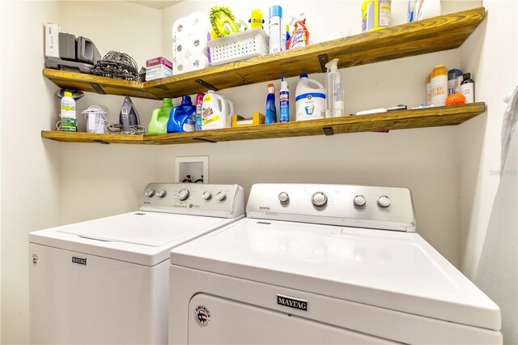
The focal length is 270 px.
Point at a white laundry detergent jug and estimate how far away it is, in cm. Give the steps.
Pixel: (309, 100)
Opposite edges: (307, 74), (311, 119)
Apparent size = sqrt((311 - 307)^2 + (119 - 74)^2) = 45 px
True size: about 26.1 cm
Depth = focal length * true size / apparent size = 270 * 26.1 / 45 = 156.6 cm
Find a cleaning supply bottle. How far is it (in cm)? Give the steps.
Pixel: (333, 90)
Opposite edges: (333, 59), (334, 117)
Apparent size = sqrt((334 - 333)^2 + (117 - 59)^2) = 58 px
True size: about 33.0 cm
Depth = focal length * true size / apparent size = 270 * 33.0 / 58 = 153.6 cm
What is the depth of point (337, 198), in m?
1.459
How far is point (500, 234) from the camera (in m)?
0.997
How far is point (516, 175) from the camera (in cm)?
94.3
